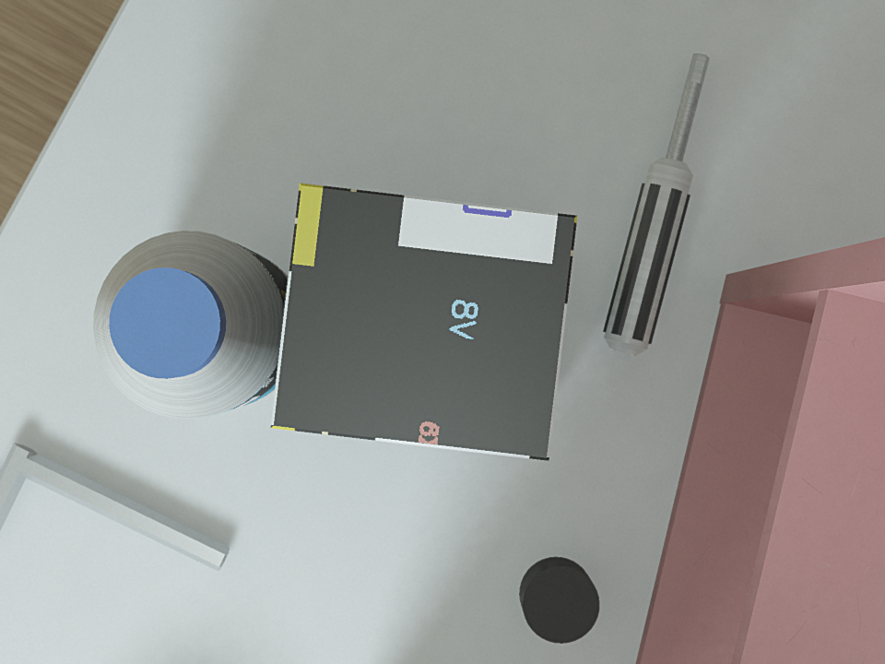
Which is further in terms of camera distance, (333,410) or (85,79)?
(85,79)

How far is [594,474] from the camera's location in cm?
59.5

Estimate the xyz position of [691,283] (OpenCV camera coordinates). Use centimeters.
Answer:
(8.7, -1.7, 59.5)

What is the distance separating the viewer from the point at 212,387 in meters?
0.49

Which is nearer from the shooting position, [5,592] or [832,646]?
[832,646]

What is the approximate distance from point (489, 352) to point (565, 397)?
0.412 feet

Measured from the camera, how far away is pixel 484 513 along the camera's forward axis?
1.952ft

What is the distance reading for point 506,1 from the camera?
1.955 feet

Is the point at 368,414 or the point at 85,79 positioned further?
the point at 85,79

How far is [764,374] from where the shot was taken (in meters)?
0.58

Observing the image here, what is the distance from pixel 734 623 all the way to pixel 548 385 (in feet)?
0.51

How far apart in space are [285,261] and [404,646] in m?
0.14

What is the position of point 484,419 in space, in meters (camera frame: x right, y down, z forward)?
(0.012, 0.024, 0.474)

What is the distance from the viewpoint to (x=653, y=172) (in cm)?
58.3

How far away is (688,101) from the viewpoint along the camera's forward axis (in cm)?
58.5

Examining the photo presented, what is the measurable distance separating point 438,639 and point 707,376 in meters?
0.13

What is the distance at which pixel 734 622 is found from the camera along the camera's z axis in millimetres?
584

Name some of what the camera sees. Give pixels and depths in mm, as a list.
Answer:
- bottle (191, 325): 460 mm
- hex key (104, 504): 587 mm
